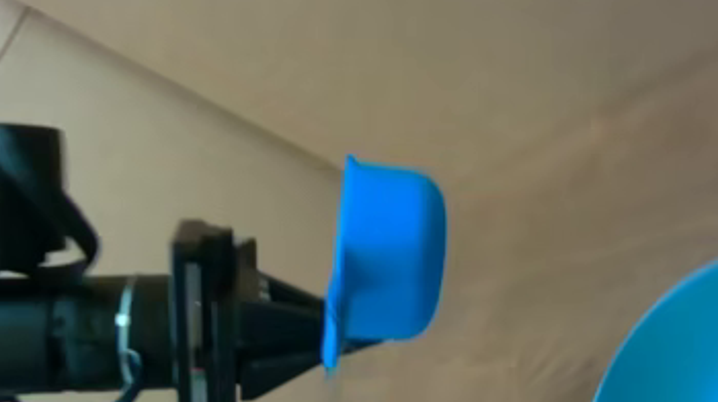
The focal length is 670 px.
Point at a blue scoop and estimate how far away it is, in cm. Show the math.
Pixel: (384, 288)
Endpoints: (376, 340), (401, 169)
Size in pixels = √((401 - 376)² + (340 - 169)²) = 173 px
Real size ≈ 7.6 cm
Distance = focal length × real size / size in pixels = 670 × 7.6 / 173 = 29.4 cm
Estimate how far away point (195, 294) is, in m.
0.283
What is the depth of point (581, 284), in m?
0.550
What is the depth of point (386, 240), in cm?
28.0
